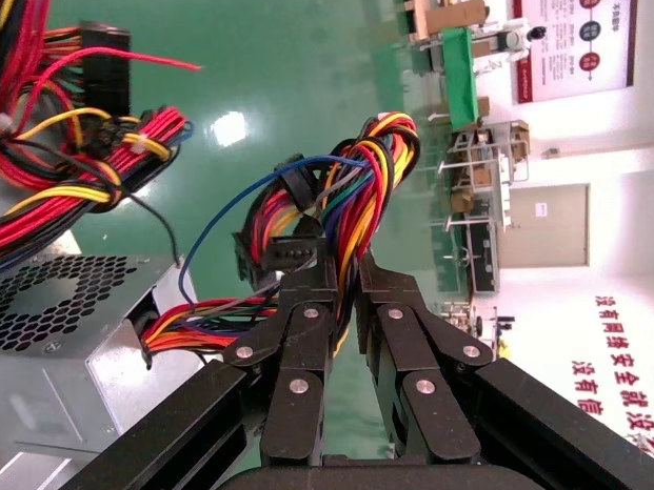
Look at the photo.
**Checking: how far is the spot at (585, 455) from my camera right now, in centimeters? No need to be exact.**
8

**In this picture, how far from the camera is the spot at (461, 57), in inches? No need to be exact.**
193

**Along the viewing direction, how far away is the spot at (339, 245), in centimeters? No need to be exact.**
14

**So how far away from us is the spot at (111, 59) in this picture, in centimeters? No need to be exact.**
19

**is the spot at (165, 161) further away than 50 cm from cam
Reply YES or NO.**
NO

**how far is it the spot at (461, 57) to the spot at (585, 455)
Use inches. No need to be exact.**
213

